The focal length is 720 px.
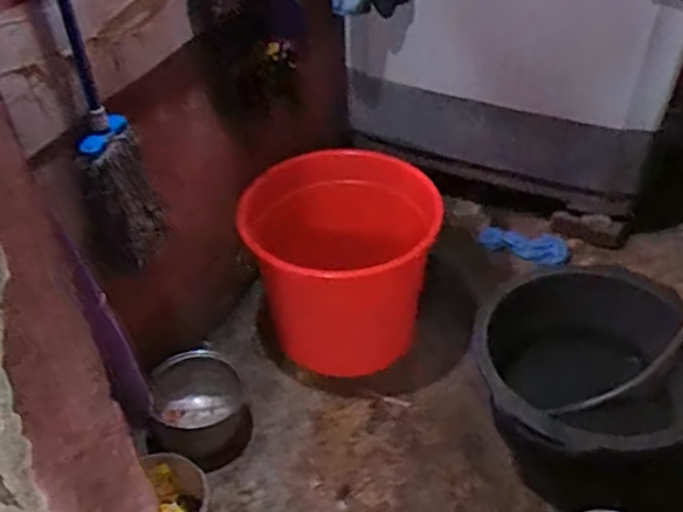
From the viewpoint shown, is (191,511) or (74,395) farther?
(191,511)

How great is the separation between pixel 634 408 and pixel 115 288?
1.342 m

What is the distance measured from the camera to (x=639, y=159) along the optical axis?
240.9cm

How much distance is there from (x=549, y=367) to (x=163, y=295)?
1053 millimetres

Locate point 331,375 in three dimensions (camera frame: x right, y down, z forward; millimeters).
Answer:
(-27, 324, 1948)

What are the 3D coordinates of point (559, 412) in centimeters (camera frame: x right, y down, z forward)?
(57.0, 40.8, 188.1)

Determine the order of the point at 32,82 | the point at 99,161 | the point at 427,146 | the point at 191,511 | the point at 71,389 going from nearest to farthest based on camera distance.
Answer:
the point at 71,389 → the point at 32,82 → the point at 99,161 → the point at 191,511 → the point at 427,146

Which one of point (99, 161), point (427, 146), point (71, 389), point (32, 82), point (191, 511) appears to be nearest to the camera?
point (71, 389)

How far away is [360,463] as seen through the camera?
1.754m

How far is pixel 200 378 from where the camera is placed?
1850 mm

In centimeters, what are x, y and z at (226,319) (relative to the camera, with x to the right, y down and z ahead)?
(-31.3, 17.3, 195.8)

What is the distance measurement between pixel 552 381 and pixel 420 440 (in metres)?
0.410

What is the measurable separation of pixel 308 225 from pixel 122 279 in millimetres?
486

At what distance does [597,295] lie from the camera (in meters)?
1.947

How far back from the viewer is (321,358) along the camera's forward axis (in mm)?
1979

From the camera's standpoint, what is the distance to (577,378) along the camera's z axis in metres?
1.915

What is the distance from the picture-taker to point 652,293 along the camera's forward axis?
187.7 centimetres

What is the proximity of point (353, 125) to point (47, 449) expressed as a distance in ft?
5.952

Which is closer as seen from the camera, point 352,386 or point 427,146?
point 352,386

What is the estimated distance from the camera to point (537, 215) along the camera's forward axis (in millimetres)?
2453

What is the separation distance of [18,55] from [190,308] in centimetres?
94.7

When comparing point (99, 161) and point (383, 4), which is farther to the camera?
point (383, 4)

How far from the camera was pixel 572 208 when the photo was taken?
242.3cm
